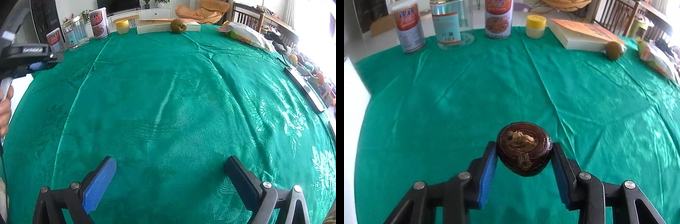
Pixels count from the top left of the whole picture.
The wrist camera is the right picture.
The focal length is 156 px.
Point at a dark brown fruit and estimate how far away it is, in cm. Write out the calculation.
Pixel: (524, 152)
Opposite edges: (498, 133), (548, 162)
Apparent size = √((548 − 498)² + (162 − 133)²) = 58 px
Physical size ≈ 4.2 cm
Distance from the camera = focal length × physical size / apparent size = 156 × 4.2 / 58 = 11.3 cm
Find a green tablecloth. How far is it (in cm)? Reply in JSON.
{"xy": [601, 95], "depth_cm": 24.5}
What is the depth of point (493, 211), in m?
0.127
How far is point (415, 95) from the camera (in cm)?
20.5
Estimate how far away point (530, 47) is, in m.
0.315
